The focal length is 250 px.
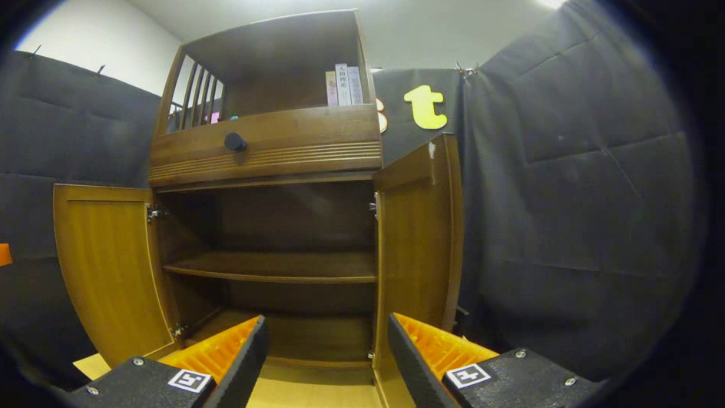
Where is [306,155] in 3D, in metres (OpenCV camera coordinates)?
(-0.099, -0.101, 0.432)

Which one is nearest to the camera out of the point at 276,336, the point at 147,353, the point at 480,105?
the point at 147,353

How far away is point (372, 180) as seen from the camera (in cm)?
43.8

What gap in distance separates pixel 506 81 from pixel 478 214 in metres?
0.64

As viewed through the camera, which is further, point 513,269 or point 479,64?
point 479,64

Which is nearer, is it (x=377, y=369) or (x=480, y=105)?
(x=377, y=369)

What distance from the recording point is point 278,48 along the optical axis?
0.60 m

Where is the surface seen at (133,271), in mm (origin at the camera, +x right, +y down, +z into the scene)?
(-484, 167, 337)

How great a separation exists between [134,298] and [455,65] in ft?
5.62

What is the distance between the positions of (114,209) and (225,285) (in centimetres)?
52.7

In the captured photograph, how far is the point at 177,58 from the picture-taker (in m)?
0.44

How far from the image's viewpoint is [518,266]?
68.1cm

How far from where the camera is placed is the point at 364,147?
17.12 inches

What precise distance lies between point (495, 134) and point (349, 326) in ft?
3.11

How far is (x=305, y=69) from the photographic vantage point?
0.75 metres

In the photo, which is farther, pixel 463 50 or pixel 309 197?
pixel 463 50

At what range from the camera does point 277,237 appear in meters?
0.74

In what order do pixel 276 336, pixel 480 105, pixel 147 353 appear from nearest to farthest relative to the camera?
pixel 147 353 < pixel 276 336 < pixel 480 105

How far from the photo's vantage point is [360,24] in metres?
0.48

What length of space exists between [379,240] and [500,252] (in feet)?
1.98

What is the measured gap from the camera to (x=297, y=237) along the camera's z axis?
0.74m

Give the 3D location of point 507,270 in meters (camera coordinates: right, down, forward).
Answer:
(0.514, 0.252, 0.727)

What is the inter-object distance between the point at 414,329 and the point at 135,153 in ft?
5.84
